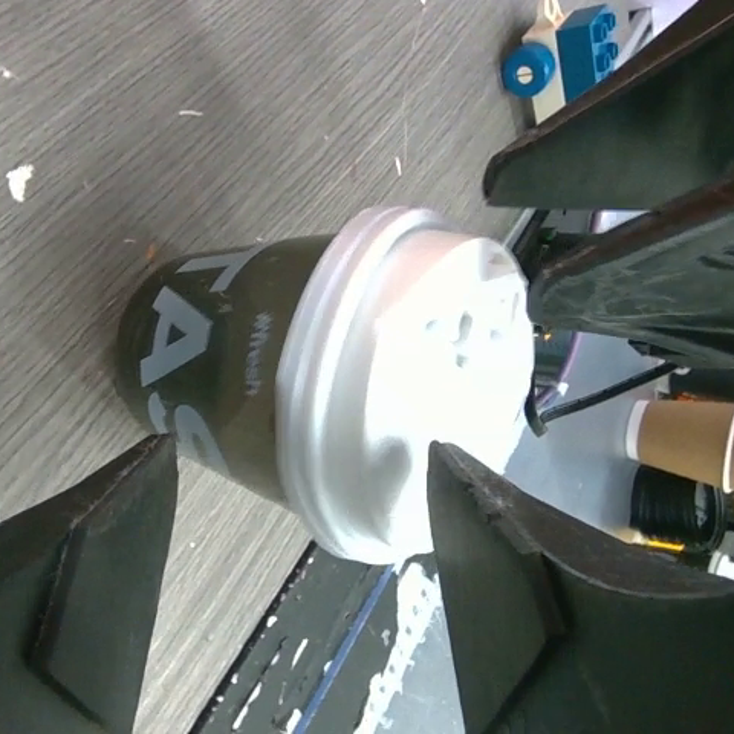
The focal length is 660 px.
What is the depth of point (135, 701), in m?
0.117
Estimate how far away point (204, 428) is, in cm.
16.7
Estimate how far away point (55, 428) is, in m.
0.195
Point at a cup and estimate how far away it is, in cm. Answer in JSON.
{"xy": [321, 352], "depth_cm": 13.2}
